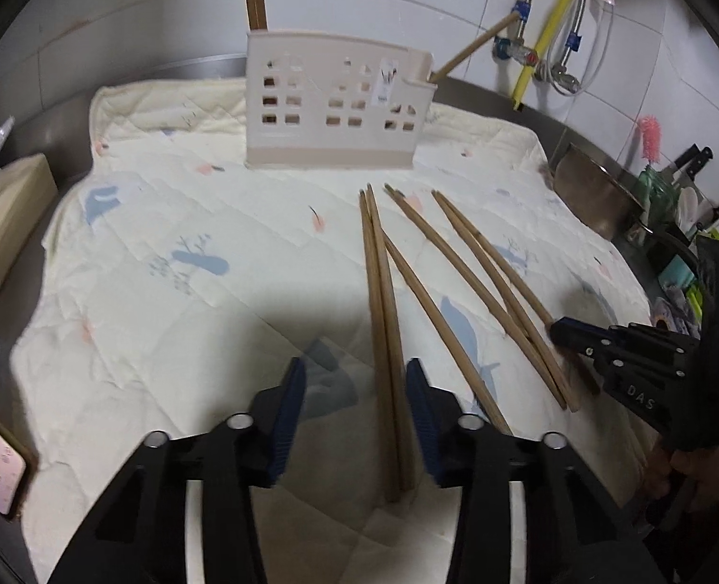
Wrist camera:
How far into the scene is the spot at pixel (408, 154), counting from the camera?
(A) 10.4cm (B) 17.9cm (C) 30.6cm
C
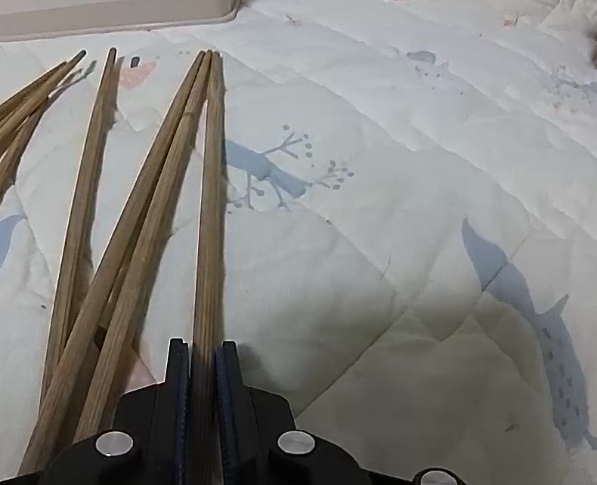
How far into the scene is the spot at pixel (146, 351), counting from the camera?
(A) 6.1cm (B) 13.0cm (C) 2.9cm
B
